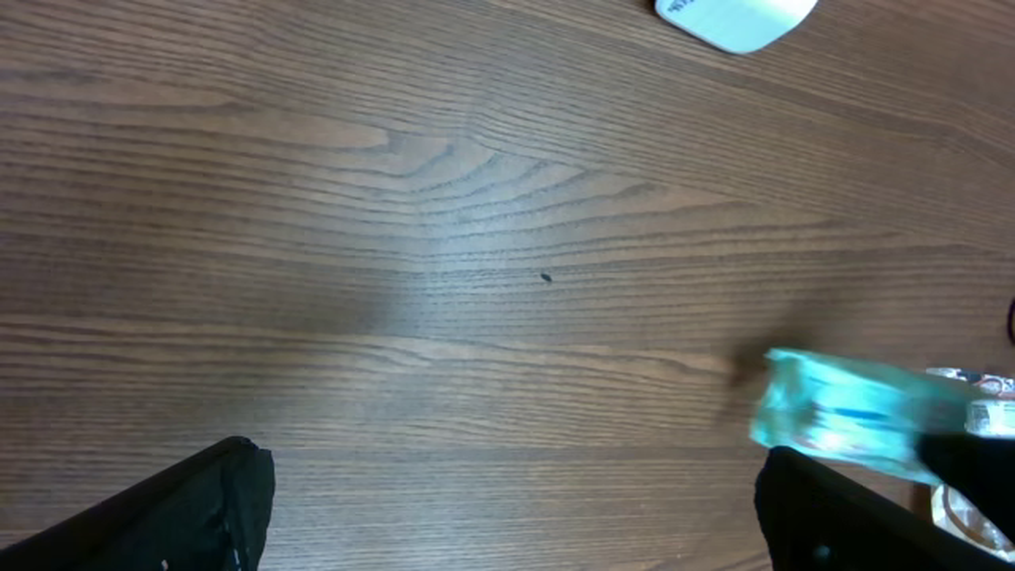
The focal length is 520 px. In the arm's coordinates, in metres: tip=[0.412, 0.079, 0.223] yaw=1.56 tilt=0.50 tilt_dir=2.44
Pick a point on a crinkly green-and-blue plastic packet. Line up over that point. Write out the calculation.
Crinkly green-and-blue plastic packet: pixel (847, 410)
Spot straight below the gripper: (383, 314)
Error right in the picture ≈ 0.295 m
Error up in the picture ≈ -0.066 m
Picture right, in the arm's axes = (cos(yaw), sin(yaw)) = (cos(1.56), sin(1.56)) = (0.011, 1.000)
Picture up, in the arm's axes = (-sin(yaw), cos(yaw)) = (-1.000, 0.011)
Move = error right × picture right + error up × picture up = 0.295 × (0.011, 1.000) + (-0.066) × (-1.000, 0.011) = (0.069, 0.294) m
Target = tip + move = (0.412, 0.079) + (0.069, 0.294) = (0.481, 0.373) m
Length of the move = √(0.069² + 0.294²) = 0.302 m
Lined up before the move (within 0.02 m)? 0.302 ≥ 0.02, so no
